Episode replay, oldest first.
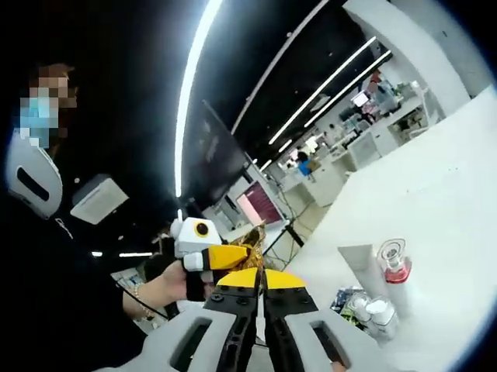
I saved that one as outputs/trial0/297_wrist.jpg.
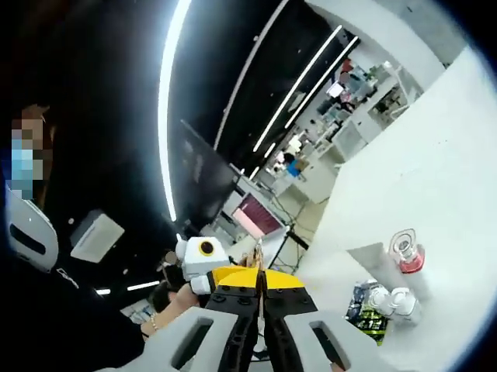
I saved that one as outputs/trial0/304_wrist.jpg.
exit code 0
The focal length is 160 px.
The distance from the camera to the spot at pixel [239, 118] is 3737 millimeters.
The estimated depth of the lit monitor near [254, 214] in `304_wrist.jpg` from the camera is 819 millimeters.
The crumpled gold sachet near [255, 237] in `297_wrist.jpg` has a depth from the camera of 150 millimeters.
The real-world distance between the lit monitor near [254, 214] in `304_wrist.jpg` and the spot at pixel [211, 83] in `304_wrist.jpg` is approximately 2458 millimeters.
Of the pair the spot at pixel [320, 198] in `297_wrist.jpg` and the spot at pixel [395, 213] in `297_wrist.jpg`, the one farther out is the spot at pixel [320, 198] in `297_wrist.jpg`.
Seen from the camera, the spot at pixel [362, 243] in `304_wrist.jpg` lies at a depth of 410 millimeters.
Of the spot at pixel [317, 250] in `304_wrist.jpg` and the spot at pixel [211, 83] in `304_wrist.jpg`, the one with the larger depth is the spot at pixel [211, 83] in `304_wrist.jpg`.
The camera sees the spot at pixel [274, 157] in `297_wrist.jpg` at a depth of 5480 millimeters.
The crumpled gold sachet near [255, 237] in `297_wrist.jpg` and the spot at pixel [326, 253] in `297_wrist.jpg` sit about 487 millimeters from each other.
